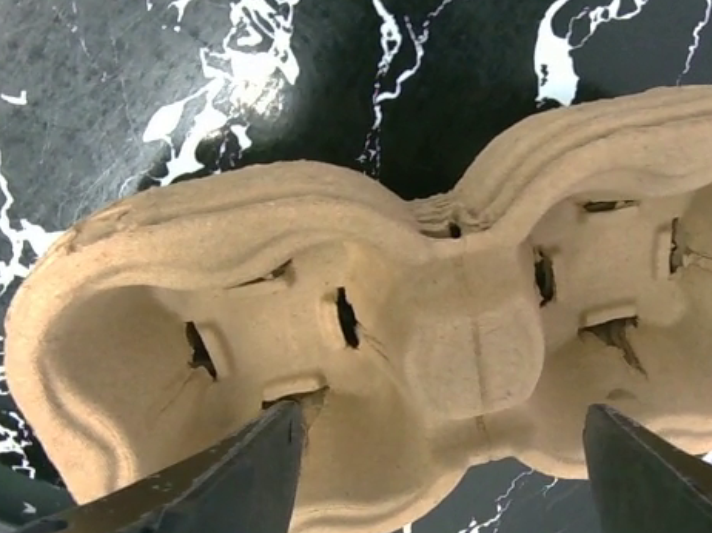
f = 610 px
the brown pulp cup carrier at [638, 253] side relative to gripper (left/right): Right
tool tip to the brown pulp cup carrier at [638, 253] along axis: 2.3 in
